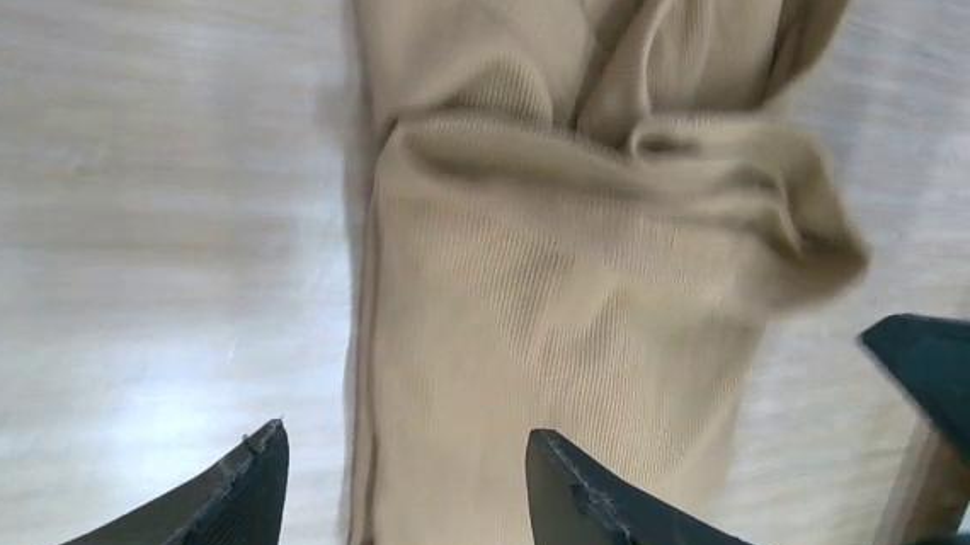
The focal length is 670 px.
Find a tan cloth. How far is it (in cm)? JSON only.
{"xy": [598, 215], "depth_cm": 18.9}
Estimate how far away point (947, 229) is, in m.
0.336
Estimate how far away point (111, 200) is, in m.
0.175
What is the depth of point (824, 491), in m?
0.375
